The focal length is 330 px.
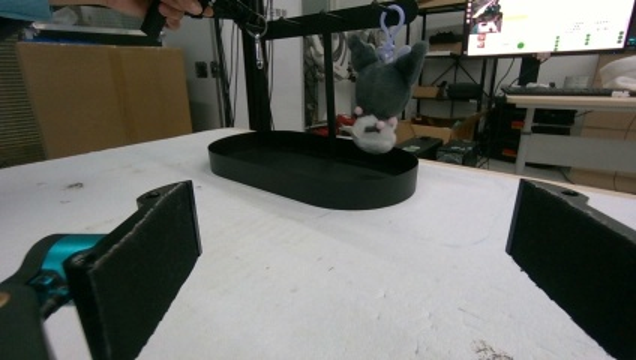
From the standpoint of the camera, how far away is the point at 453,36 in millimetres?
2743

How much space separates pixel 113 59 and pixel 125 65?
0.197ft

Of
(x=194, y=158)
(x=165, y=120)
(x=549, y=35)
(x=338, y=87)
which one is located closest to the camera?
(x=194, y=158)

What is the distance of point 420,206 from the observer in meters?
0.321

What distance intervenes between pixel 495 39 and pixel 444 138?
0.954 m

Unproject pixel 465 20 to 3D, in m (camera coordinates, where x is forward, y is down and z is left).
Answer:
(1.501, -0.738, -0.685)

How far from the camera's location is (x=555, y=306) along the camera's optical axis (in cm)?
18.7

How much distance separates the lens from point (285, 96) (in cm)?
248.4

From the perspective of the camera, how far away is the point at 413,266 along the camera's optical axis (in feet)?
0.743

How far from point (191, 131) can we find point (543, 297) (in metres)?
2.148

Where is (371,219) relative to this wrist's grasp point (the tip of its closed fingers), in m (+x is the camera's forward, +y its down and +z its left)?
(0.183, 0.030, -0.039)

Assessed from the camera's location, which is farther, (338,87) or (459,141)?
(338,87)

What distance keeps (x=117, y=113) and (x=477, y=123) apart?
247.4 centimetres

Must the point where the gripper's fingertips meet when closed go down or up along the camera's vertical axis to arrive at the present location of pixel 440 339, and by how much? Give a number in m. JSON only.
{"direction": "down", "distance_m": 0.076}

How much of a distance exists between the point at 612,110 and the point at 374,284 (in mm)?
1301

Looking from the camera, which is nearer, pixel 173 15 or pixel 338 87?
pixel 173 15

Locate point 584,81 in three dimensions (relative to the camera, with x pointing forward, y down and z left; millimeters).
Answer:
(1381, -417, -1137)

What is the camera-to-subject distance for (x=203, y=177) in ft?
1.364

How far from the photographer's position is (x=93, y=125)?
1.737 meters

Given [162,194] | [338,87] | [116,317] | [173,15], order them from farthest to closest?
[338,87], [173,15], [162,194], [116,317]

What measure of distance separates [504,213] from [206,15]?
441 mm

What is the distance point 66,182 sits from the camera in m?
0.412

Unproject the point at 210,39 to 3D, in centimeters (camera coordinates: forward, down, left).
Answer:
(214.7, -92.4, 70.7)

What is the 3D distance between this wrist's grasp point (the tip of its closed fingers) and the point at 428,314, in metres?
0.113

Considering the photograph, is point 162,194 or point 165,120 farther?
point 165,120

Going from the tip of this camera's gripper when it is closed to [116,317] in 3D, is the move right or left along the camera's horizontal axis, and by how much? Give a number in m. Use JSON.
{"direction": "left", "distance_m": 0.043}

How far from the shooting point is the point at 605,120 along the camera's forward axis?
6.234 feet
